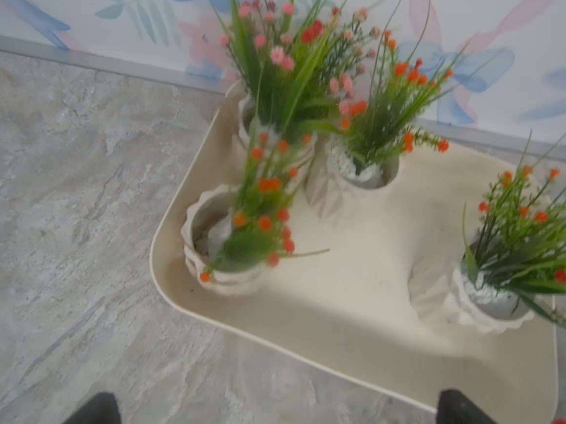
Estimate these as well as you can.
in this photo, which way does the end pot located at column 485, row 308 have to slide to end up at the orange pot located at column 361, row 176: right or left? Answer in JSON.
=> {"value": "left"}
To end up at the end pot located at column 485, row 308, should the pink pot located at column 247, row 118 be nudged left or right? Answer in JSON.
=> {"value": "right"}
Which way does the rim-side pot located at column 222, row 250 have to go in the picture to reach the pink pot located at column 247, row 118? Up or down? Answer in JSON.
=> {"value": "up"}
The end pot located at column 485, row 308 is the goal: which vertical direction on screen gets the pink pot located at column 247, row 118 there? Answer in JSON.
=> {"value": "down"}
